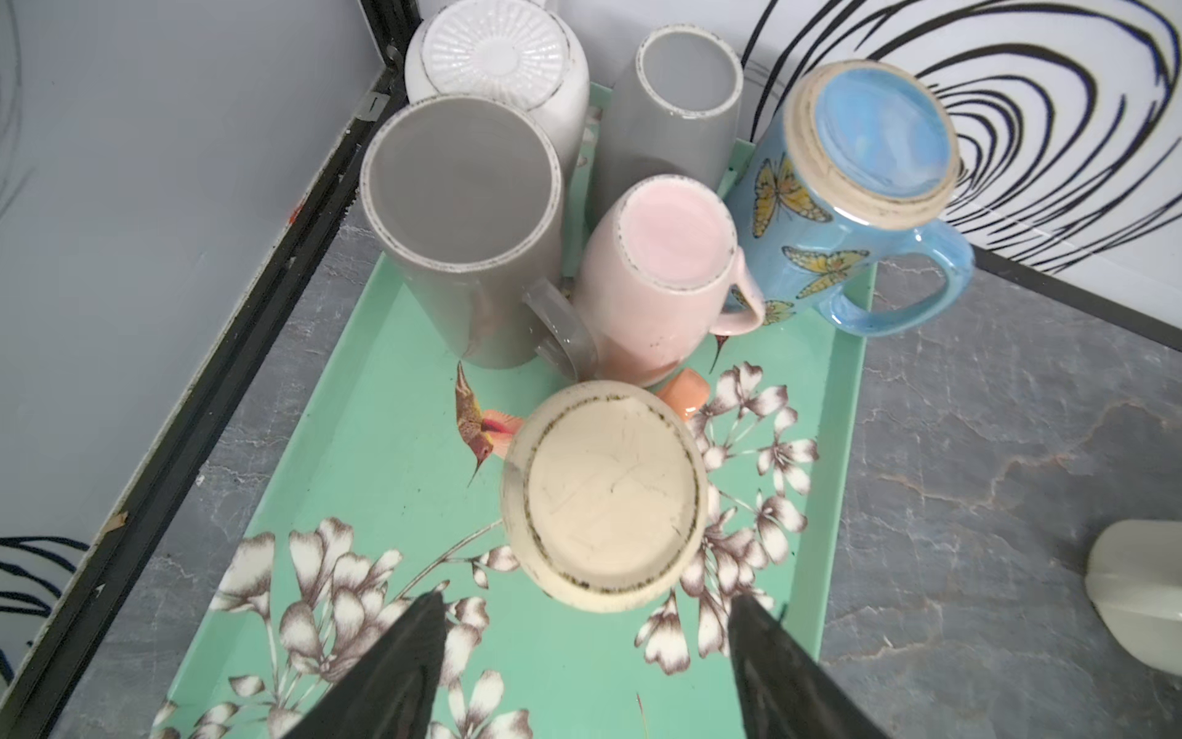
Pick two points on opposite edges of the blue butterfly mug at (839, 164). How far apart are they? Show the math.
Physical span ≈ 14.5 cm
Endpoints: (825, 65), (865, 336)
Apparent span = √((865 - 825)² + (336 - 65)²) = 274 px
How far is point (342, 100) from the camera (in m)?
0.328
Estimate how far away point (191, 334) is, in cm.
27.4
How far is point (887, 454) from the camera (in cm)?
27.4
